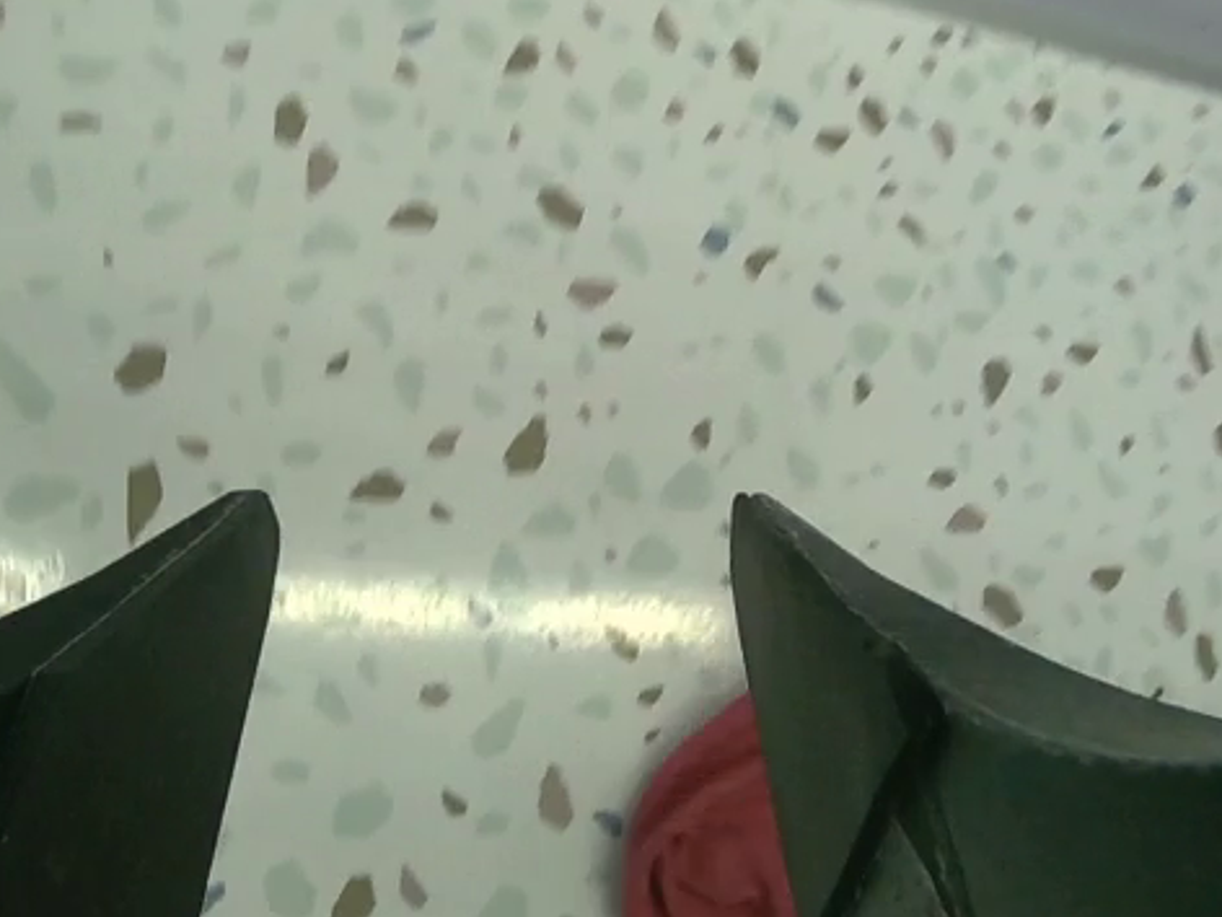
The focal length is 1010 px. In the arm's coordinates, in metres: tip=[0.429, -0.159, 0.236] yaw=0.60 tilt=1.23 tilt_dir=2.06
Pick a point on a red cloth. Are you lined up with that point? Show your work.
Red cloth: at (708, 892)
Spot straight below the gripper: (331, 644)
Gap right in the picture: about 0.133 m
Gap up in the picture: about -0.079 m
Picture right, in the arm's axes = (cos(yaw), sin(yaw)) = (cos(0.60), sin(0.60)) = (0.825, 0.565)
Picture up, in the arm's axes = (-sin(yaw), cos(yaw)) = (-0.565, 0.825)
Move = gap right * picture right + gap up * picture up = 0.133 * (0.825, 0.565) + (-0.079) * (-0.565, 0.825) = (0.154, 0.010) m
Target = tip + move = (0.429, -0.159) + (0.154, 0.010) = (0.583, -0.149) m
Distance to move = sqrt(0.154^2 + 0.010^2) = 0.154 m
Lined up (within 0.02 m)? 0.154 >= 0.02, so no
